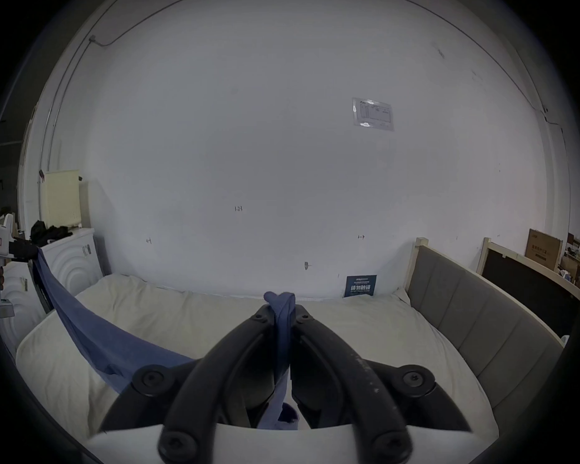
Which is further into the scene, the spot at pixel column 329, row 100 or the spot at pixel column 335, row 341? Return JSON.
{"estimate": "spot at pixel column 329, row 100"}
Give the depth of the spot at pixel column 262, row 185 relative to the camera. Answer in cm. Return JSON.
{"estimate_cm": 80.6}
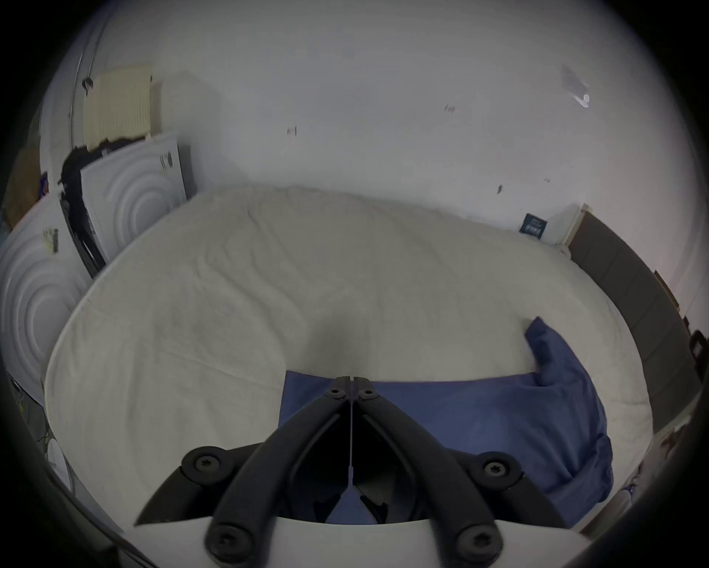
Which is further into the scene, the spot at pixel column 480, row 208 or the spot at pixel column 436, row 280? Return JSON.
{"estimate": "spot at pixel column 480, row 208"}
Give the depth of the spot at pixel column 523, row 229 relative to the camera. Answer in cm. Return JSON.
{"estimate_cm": 87.6}
